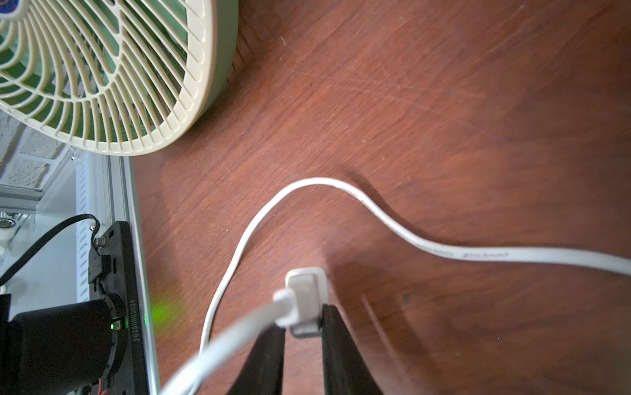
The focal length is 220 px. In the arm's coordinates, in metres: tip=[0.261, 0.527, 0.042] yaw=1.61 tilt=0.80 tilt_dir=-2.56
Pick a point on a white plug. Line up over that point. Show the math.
White plug: pixel (306, 300)
Spot straight below the gripper: (310, 322)
Gap right in the image ≈ 0.004 m
Gap up in the image ≈ 0.011 m
Image right, in the arm's axes = (cos(yaw), sin(yaw)) = (cos(1.61), sin(1.61)) = (-0.039, 0.999)
Image up, in the arm's axes = (-sin(yaw), cos(yaw)) = (-0.999, -0.039)
Move = gap right * image right + gap up * image up = 0.004 * (-0.039, 0.999) + 0.011 * (-0.999, -0.039) = (-0.011, 0.004) m
Goal = tip + move = (0.261, 0.527) + (-0.011, 0.004) = (0.250, 0.531) m
Distance to move = sqrt((-0.011)^2 + 0.004^2) = 0.012 m
Lined up already (within 0.02 m)? 0.012 < 0.02, so yes
